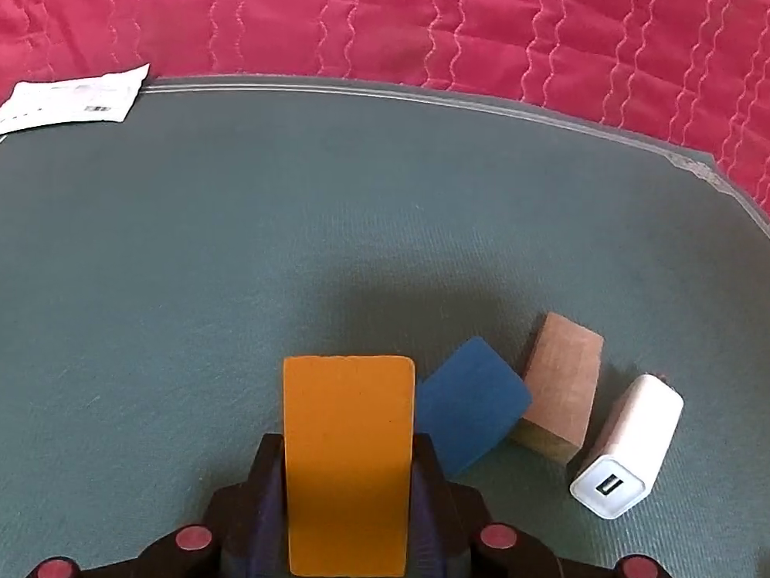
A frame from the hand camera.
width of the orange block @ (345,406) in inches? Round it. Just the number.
1

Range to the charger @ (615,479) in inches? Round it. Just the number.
5

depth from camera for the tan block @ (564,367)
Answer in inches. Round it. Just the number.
6

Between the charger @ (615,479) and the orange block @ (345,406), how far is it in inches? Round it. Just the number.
4

